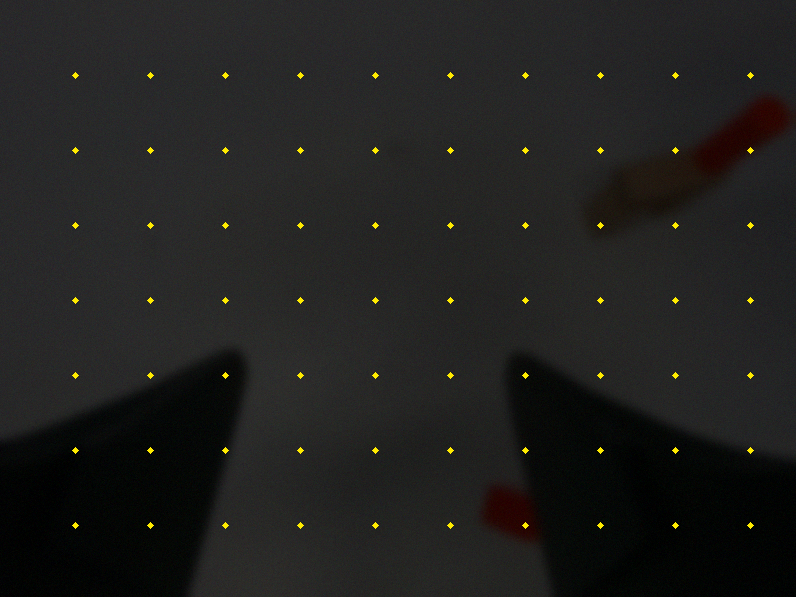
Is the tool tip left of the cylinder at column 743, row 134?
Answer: Yes.
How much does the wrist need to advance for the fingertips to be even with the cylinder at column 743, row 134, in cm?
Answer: 17.1 centimeters.
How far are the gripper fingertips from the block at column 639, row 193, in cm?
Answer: 24.3 centimeters.
